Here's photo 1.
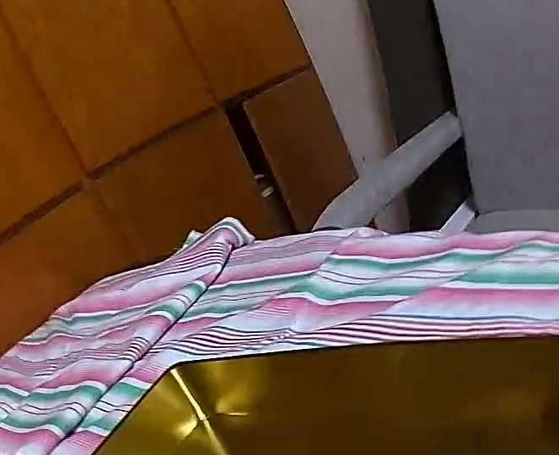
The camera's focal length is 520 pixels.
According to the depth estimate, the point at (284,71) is 1353mm from the camera.
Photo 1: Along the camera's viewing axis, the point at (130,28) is 1028mm out.
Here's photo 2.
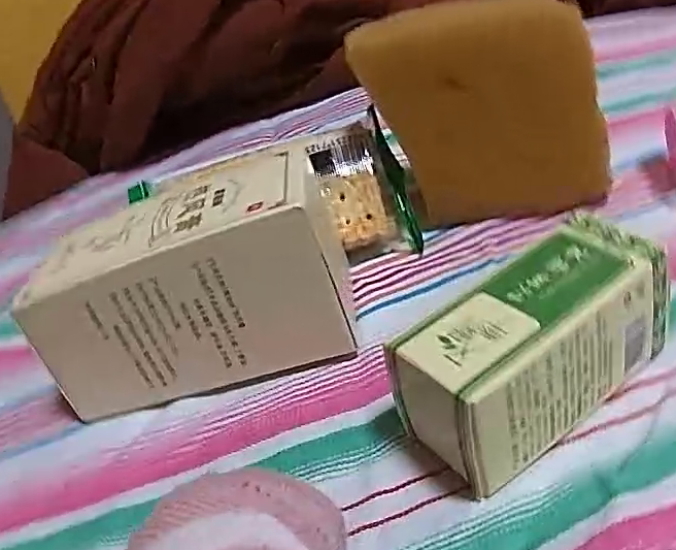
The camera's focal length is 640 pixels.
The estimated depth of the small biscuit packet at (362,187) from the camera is 227mm.
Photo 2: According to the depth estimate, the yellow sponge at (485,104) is 204mm from the camera.
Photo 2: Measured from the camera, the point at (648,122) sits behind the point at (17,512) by 94mm.
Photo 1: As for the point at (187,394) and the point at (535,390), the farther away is the point at (187,394).
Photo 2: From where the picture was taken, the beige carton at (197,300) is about 174mm away.
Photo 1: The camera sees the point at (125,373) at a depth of 487mm.
